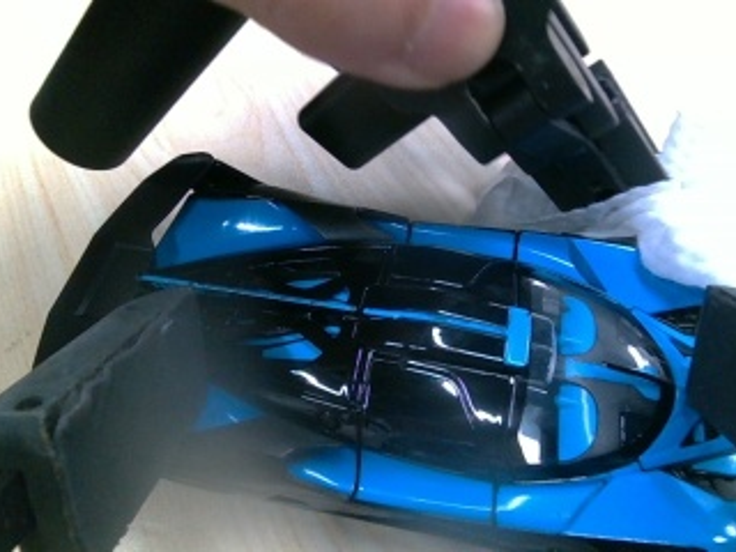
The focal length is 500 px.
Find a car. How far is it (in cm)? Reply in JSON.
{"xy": [445, 366], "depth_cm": 8.8}
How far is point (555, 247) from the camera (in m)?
0.111
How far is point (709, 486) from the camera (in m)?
0.088
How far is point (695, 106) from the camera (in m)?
0.169
